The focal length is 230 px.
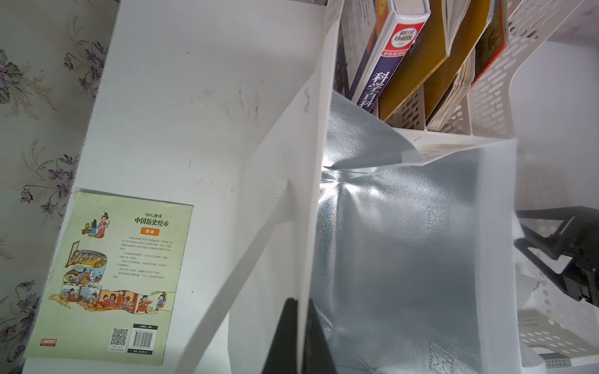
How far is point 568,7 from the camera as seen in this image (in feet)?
1.022

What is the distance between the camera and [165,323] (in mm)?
366

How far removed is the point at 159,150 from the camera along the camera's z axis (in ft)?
1.349

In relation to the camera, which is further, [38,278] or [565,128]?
[565,128]

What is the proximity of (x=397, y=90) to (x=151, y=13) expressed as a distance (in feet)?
1.671

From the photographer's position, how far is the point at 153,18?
0.455 metres

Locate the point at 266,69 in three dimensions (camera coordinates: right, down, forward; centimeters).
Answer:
(-6.7, -22.5, 45.8)

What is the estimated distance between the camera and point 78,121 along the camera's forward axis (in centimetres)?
43.6

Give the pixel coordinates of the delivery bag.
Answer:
[401, 243]

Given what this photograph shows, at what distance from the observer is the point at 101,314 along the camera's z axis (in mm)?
359

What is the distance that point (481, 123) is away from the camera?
44.0 cm

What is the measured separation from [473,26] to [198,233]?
17.64 inches

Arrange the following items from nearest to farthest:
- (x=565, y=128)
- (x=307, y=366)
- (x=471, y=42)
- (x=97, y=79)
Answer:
(x=307, y=366), (x=471, y=42), (x=97, y=79), (x=565, y=128)

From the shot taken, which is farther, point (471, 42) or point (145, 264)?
point (145, 264)

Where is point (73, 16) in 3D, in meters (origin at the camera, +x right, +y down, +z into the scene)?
(-0.415, -0.294, 0.408)

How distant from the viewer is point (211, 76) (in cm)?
44.4

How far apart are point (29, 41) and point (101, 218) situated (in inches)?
11.00

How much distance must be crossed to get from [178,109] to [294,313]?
449mm
